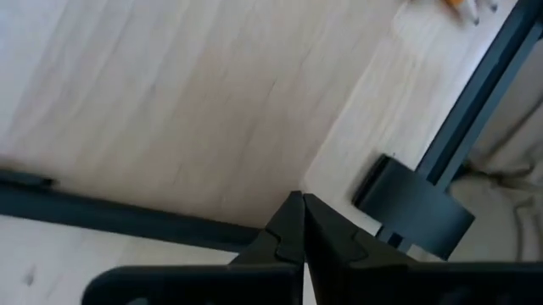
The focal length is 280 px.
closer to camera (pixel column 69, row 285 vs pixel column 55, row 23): Pixel column 55, row 23.
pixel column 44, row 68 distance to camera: 76 mm.
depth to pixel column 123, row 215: 89 mm.
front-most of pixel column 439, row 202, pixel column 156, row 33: Pixel column 156, row 33.
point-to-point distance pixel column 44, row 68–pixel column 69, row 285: 74 mm.
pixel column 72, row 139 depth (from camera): 82 mm.
